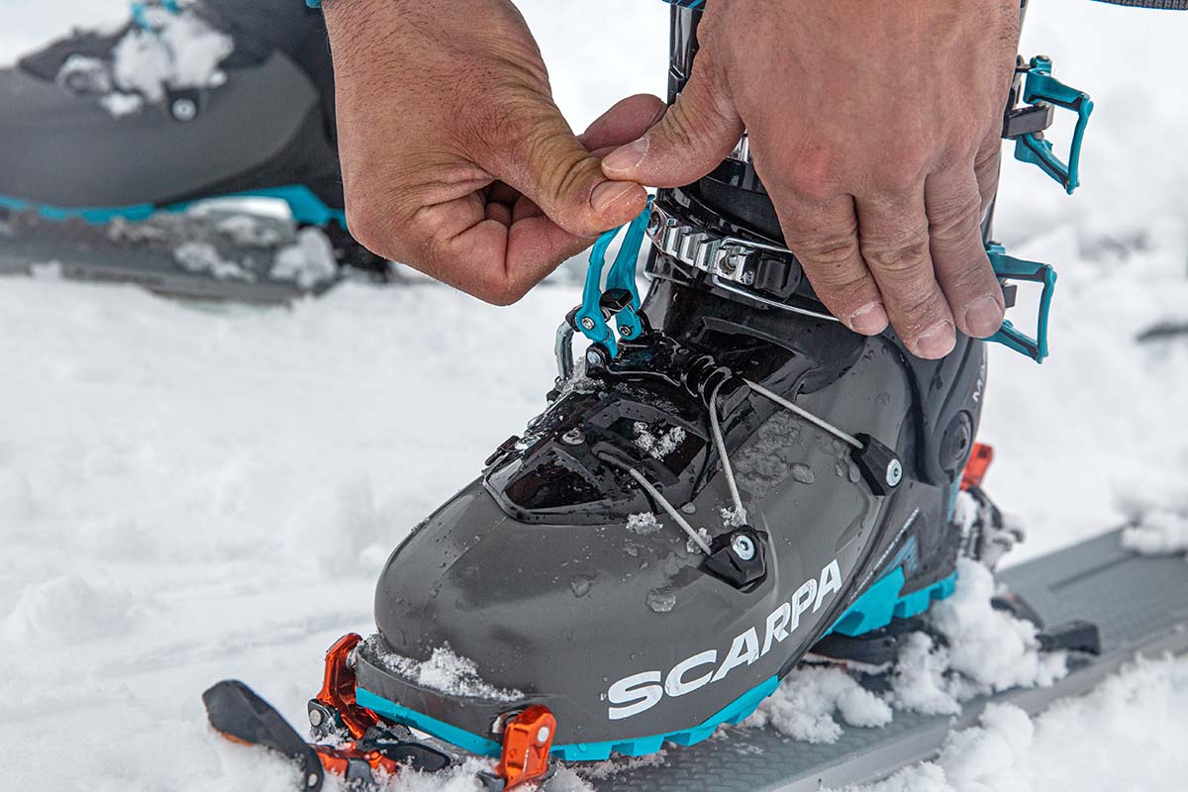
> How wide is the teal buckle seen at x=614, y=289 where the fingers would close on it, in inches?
About 0.8 inches.
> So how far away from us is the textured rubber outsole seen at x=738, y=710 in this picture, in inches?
About 24.2 inches.
